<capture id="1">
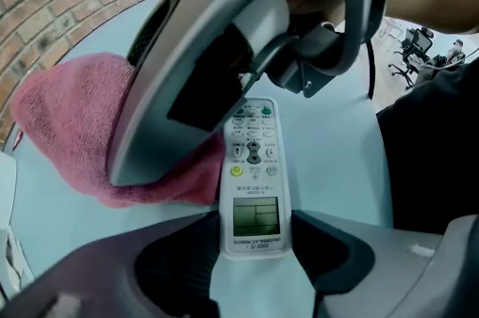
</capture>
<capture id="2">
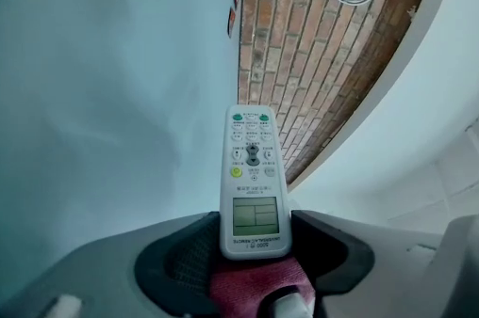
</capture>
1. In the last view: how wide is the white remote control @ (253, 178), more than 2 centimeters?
Yes.
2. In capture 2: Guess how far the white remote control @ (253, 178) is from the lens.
I'd estimate 9.6 centimeters.
